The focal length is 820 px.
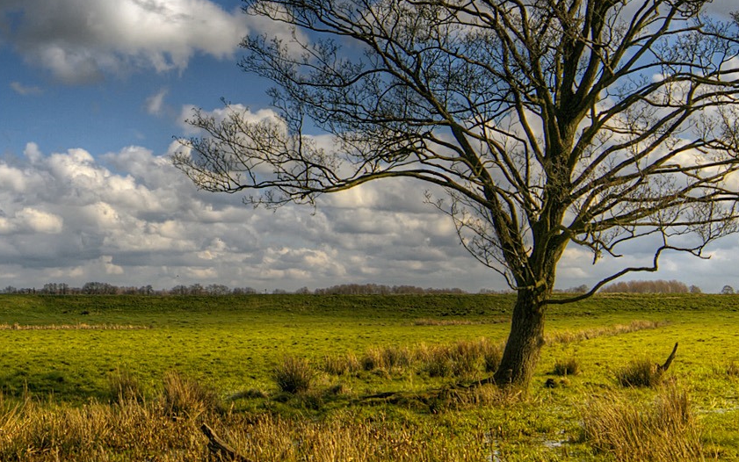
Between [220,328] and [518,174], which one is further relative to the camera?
[220,328]

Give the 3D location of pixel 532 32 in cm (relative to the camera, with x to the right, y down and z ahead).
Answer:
(351, -445, 1869)

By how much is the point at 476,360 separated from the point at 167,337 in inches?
1138

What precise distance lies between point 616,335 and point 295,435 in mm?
42072

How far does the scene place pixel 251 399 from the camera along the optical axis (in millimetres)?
20204

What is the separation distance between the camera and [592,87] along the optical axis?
19.0 meters

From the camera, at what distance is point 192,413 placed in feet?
54.3

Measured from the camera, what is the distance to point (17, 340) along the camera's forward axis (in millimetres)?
47405

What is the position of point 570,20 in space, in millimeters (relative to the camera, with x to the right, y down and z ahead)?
(4209, -4576, 18279)

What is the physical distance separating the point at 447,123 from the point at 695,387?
1057 cm

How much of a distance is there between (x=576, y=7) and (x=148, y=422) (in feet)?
40.6

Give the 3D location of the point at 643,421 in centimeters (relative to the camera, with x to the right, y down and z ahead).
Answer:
(411, 289, 1399)

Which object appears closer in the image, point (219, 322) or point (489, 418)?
point (489, 418)

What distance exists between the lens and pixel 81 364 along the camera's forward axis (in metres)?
30.7

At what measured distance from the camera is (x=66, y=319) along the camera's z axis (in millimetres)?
76939

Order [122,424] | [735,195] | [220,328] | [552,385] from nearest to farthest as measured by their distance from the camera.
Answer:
1. [122,424]
2. [735,195]
3. [552,385]
4. [220,328]

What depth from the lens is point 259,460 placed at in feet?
41.8

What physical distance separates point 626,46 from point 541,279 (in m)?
5.41

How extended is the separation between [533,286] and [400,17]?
651cm

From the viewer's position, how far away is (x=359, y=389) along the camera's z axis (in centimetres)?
2200

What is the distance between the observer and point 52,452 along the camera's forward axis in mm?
12851

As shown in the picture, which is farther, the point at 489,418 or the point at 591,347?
the point at 591,347

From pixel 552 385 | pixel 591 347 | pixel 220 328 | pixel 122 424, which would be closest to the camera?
pixel 122 424
